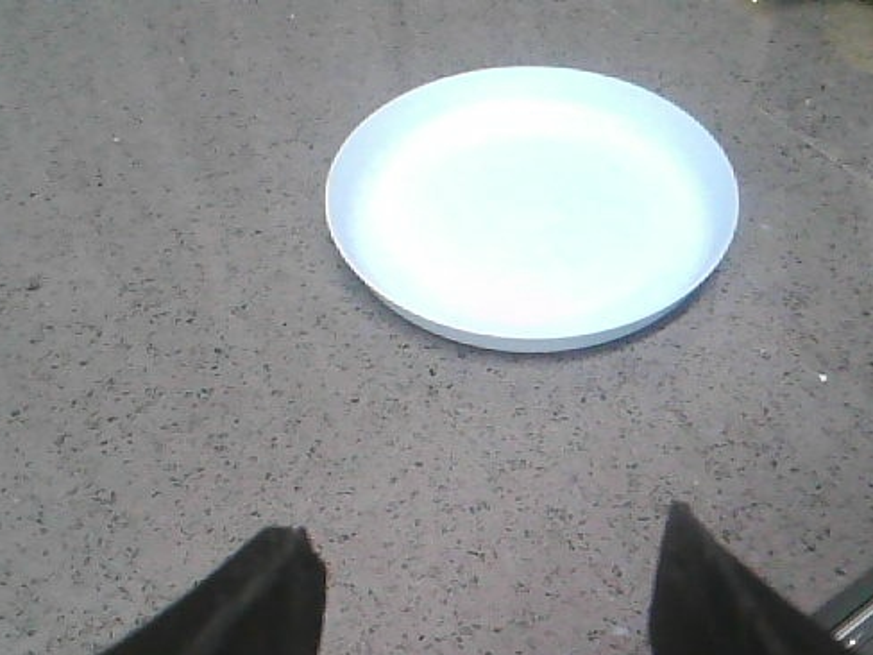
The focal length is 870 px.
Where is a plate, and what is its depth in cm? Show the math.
Pixel: (528, 206)
Endpoints: (326, 209), (737, 209)
Span in the image = 737 - 326 = 411 px
Physical span ≈ 17.9 cm
Depth = focal length · physical span / span in the image = 870 · 17.9 / 411 = 37.9 cm
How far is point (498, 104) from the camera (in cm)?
44.5
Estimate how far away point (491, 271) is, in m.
0.38
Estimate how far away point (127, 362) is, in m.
0.36
